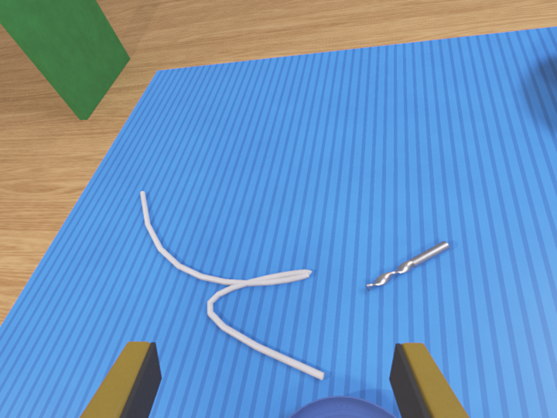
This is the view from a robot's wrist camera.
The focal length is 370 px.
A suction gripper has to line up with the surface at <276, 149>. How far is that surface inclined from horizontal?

~0°.

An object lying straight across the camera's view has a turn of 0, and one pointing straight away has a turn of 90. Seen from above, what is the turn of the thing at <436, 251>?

~24°.

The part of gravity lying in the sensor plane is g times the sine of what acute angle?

~39°.

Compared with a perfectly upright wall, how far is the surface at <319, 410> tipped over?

~41°.

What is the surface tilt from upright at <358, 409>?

~42°.

